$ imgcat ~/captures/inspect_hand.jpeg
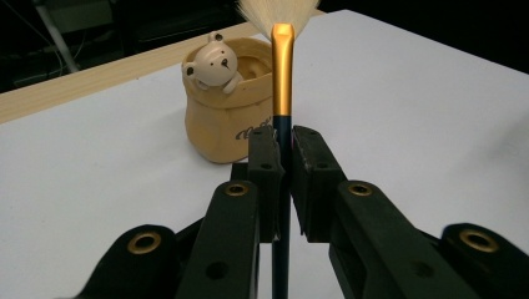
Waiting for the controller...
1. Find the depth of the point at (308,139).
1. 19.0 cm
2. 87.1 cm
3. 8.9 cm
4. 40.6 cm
3
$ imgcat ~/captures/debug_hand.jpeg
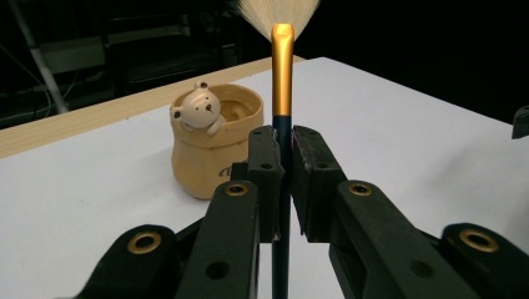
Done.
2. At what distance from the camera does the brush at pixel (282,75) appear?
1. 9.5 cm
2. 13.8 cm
1
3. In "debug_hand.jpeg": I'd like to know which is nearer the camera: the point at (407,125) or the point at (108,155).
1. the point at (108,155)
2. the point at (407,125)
1
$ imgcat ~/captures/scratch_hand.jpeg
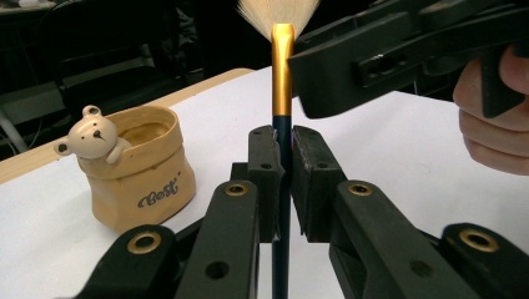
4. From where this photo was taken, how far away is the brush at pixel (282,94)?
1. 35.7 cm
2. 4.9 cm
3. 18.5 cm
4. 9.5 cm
4
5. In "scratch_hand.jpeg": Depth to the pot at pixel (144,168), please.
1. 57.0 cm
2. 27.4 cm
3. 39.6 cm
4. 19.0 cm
4
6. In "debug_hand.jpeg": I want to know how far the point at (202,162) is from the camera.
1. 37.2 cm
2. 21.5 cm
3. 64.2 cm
2
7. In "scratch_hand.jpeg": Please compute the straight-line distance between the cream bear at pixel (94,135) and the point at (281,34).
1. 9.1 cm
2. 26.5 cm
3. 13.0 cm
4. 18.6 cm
3
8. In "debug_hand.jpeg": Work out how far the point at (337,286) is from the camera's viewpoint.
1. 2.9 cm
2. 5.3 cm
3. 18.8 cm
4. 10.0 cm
3
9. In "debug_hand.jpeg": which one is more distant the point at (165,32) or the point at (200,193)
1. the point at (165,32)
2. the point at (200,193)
1
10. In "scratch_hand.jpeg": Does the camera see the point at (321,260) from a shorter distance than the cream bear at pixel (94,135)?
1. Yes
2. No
2
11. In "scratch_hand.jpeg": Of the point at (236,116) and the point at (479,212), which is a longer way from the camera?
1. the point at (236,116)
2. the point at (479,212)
1
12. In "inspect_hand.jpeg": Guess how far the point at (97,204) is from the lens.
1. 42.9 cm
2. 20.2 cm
2
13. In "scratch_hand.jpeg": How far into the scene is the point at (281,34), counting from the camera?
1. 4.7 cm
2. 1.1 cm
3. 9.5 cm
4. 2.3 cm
3
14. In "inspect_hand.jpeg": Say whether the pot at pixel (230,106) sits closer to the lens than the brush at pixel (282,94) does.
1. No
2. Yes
1
